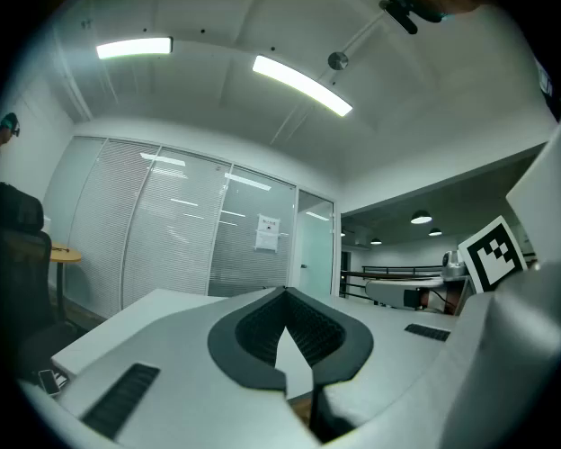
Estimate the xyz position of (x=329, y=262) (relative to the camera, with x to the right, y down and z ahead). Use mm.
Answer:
(959, 746, 2527)

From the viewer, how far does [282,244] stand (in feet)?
6.717

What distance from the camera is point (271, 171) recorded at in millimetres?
2196

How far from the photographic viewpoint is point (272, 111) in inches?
82.44

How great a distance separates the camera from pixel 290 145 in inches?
98.48

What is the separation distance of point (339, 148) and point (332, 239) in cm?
216.5

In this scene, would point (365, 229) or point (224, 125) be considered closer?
point (224, 125)

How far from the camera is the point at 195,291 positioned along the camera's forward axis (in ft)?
4.589

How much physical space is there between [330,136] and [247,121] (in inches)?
68.71

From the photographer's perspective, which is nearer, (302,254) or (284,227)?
(284,227)

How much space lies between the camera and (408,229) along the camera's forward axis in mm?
5347

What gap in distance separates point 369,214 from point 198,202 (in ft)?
21.446

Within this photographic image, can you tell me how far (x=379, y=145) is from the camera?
205.0 centimetres

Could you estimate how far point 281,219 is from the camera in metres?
2.115

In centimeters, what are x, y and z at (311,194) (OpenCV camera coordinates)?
(59.6, -57.4, 254.4)

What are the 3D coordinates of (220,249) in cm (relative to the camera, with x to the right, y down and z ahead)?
(-75.7, 31.9, 163.4)

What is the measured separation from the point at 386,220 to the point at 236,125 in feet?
24.693

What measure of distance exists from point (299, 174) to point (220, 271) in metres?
2.096

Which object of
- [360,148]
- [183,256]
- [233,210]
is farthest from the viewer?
[360,148]

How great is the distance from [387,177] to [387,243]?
6.327 meters

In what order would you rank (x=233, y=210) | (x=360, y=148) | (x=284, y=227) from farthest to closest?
(x=360, y=148) → (x=284, y=227) → (x=233, y=210)

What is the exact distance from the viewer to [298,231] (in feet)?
8.606

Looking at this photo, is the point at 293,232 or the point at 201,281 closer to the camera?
the point at 201,281
